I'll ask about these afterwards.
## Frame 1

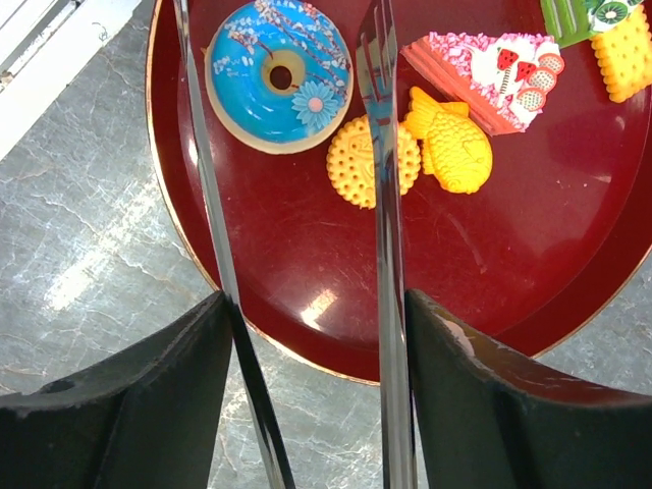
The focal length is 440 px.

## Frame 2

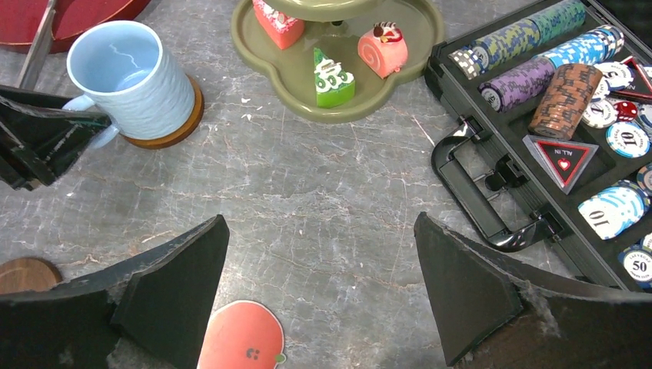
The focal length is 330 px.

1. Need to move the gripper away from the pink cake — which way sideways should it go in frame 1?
left
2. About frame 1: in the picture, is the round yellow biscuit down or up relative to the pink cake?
down
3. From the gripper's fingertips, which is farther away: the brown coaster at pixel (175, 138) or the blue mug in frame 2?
blue mug
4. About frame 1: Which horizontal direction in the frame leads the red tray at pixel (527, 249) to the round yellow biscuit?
left
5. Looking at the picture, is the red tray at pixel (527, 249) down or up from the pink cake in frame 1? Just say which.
down
